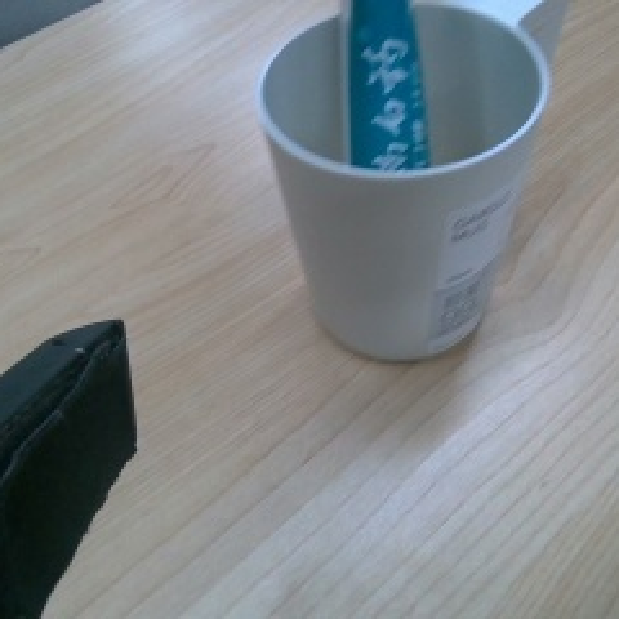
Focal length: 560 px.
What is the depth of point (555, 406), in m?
0.195
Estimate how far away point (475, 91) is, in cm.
17.4
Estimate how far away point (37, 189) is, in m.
0.283
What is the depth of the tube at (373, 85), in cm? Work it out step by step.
True size ≈ 2.0 cm
Edges: (346, 85), (421, 85)
Size in the image = 421 - 346 = 75 px
Distance from the camera = focal length · true size / size in the image = 560 · 2.0 / 75 = 14.9 cm
